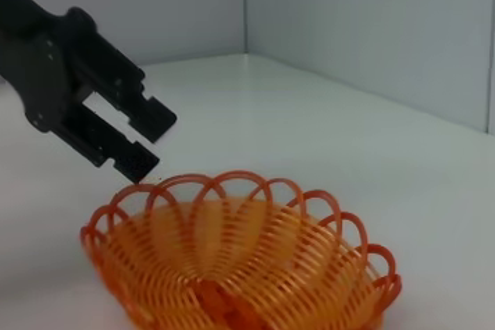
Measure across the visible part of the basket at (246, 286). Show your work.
True size ≈ 13.7 cm
Edges: (100, 275), (396, 275)
Size in the image = 396 - 100 = 296 px
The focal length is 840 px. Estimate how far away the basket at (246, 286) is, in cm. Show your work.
Distance = focal length × true size / size in the image = 840 × 13.7 / 296 = 38.9 cm
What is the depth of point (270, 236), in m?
0.442
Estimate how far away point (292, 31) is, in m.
0.968
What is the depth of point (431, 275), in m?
0.457
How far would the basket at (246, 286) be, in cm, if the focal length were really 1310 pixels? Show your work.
Distance = focal length × true size / size in the image = 1310 × 13.7 / 296 = 60.6 cm
